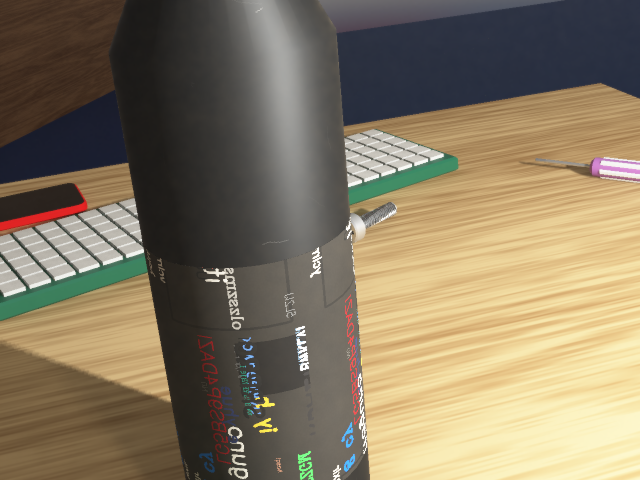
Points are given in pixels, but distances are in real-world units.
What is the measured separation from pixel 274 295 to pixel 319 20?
4.14 inches

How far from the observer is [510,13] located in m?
5.268

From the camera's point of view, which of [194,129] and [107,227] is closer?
[194,129]

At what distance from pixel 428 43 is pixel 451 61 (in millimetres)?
433

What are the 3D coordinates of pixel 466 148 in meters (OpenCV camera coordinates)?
(0.148, -0.092, 0.908)

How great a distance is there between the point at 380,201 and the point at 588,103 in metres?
0.347

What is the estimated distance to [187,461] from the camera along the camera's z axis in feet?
1.323

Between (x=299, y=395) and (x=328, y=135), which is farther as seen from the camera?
(x=299, y=395)

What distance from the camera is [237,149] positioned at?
322mm

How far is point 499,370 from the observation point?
21.27 inches

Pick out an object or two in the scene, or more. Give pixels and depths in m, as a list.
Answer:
- bolt (370, 219): 0.729 m

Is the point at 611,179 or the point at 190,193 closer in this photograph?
the point at 190,193

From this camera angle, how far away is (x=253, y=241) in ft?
1.107

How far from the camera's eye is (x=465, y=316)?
602 millimetres

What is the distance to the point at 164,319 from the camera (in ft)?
1.217

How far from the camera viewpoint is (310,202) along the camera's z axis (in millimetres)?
342

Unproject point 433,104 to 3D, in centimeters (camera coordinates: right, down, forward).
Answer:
(46.7, -55.8, 371.0)

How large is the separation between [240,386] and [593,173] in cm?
53.1
